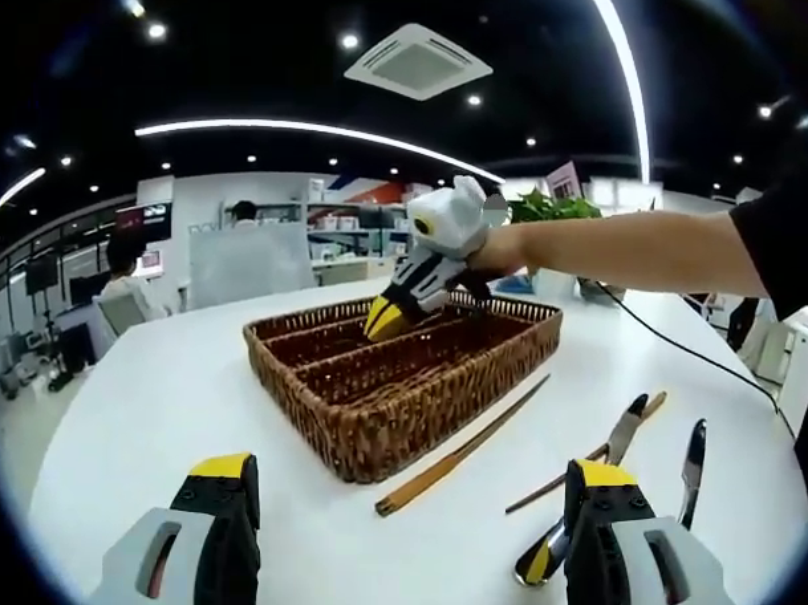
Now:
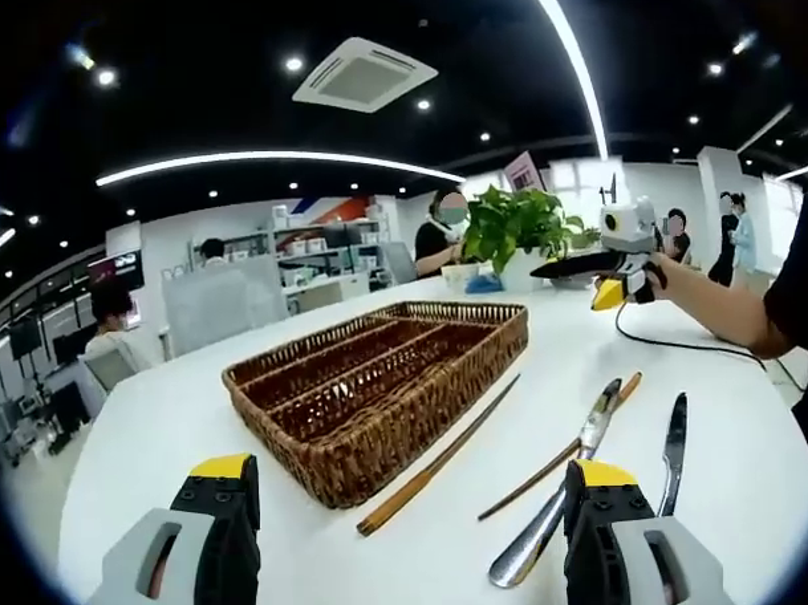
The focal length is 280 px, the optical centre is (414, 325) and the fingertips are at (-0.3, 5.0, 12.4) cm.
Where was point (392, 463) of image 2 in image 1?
[419, 442]
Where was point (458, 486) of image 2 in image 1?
[485, 475]
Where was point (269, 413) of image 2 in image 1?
[295, 371]
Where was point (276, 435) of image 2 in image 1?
[301, 394]
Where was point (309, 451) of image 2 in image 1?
[340, 414]
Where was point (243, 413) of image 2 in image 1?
[261, 370]
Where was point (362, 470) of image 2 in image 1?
[390, 444]
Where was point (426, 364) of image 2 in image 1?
[458, 349]
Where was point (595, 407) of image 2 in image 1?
[622, 418]
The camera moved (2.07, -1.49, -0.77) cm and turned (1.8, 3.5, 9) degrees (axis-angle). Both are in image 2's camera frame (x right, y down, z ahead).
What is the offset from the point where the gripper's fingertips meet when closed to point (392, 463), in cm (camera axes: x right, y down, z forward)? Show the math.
Same point in image 1: (419, 442)
Lens distortion: too large to triangulate
Depth ≈ 17.3 cm
Right of the camera ≈ -1.5 cm
Down from the camera ≈ 9.4 cm
Offset = (right, down, depth) − fingertips = (-1.5, 9.4, 17.3) − (-0.3, 5.0, 12.4) = (-1.2, 4.4, 4.9) cm
Would closing now pinch that exact spot? no
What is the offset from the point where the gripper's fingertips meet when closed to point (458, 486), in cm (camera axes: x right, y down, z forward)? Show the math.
Same point in image 1: (485, 475)
Lens distortion: too large to triangulate
Depth ≈ 15.9 cm
Right of the camera ≈ 2.8 cm
Down from the camera ≈ 10.4 cm
Offset = (right, down, depth) − fingertips = (2.8, 10.4, 15.9) − (-0.3, 5.0, 12.4) = (3.1, 5.4, 3.5) cm
Would closing now pinch that exact spot? no
